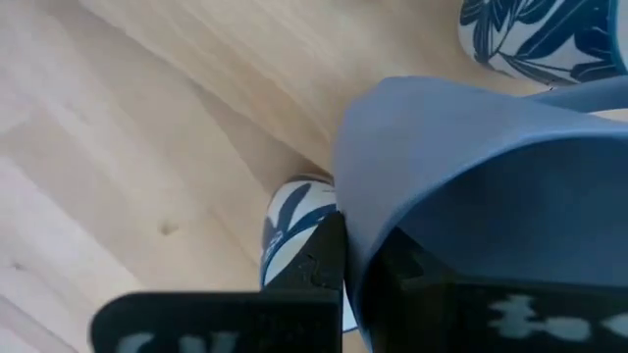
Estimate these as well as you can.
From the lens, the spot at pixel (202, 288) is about 0.297 meters away.
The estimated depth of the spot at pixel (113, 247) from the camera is 0.270 meters.
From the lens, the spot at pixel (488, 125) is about 0.079 meters away.
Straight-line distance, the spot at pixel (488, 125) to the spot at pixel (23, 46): 0.285 meters.
